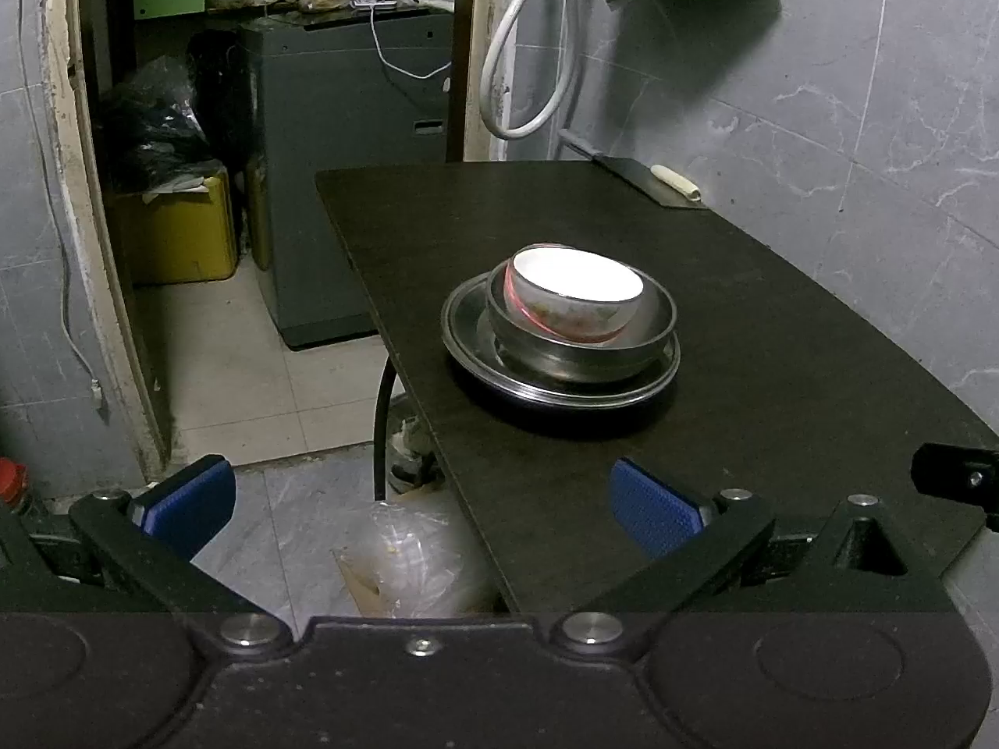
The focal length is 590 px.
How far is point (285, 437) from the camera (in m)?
1.35
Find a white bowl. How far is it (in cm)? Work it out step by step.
Location: (578, 294)
Opposite edges: (505, 271), (633, 314)
Apparent span = sqrt((633 - 505)^2 + (314 - 271)^2) = 135 px
Real span ≈ 8.4 cm
Depth = focal length * real span / apparent span = 590 * 8.4 / 135 = 36.7 cm
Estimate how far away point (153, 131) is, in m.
1.61
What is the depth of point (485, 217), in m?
0.62
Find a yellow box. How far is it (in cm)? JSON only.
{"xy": [179, 235], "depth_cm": 175.7}
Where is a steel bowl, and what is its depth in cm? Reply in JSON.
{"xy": [565, 361], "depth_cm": 33.8}
